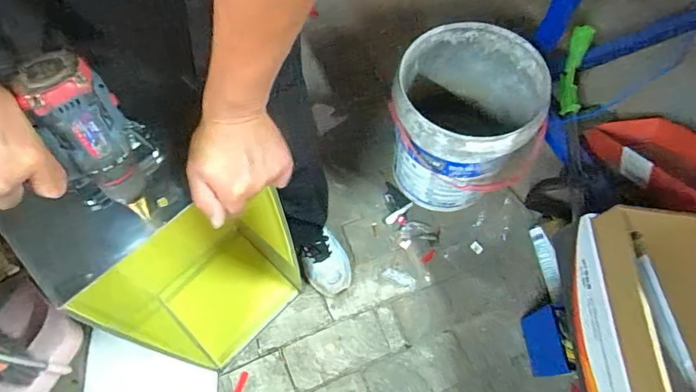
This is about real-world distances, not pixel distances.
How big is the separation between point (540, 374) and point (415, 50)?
778mm

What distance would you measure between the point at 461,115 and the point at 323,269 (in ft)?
1.770

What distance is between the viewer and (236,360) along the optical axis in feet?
3.385

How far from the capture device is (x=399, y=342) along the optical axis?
1.070 metres

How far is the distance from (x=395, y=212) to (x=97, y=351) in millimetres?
812

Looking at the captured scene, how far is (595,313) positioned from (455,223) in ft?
1.365

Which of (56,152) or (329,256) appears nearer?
(56,152)

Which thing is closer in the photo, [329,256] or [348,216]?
[329,256]

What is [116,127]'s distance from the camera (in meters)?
0.373

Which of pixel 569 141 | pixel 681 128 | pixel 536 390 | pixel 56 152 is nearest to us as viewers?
pixel 56 152

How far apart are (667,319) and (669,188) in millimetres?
313

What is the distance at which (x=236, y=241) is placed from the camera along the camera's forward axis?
1.155 meters

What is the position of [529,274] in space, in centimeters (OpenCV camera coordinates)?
(44.7, 19.5, 115.3)

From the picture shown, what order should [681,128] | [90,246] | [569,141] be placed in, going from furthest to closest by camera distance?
1. [681,128]
2. [569,141]
3. [90,246]

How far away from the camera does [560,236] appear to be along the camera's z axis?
1.098 m

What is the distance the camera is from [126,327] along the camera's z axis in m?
1.015

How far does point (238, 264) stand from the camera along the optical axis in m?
1.134

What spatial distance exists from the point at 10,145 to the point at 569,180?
3.573 feet

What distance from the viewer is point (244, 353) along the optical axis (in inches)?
40.85

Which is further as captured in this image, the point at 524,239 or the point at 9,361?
the point at 524,239

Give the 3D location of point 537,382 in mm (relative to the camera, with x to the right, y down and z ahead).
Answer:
(418, 416, 1029)

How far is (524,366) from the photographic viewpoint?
3.452 ft

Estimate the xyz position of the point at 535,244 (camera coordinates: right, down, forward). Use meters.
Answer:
(0.464, 0.122, 1.165)
